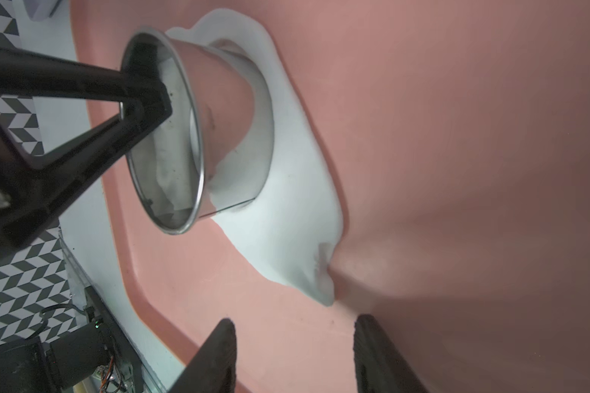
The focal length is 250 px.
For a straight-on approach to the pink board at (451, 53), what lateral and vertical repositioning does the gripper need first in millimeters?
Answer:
39 mm right and 86 mm up.
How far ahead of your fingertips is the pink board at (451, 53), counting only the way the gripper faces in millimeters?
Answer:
8 mm.
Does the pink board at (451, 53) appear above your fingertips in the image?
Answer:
Yes.
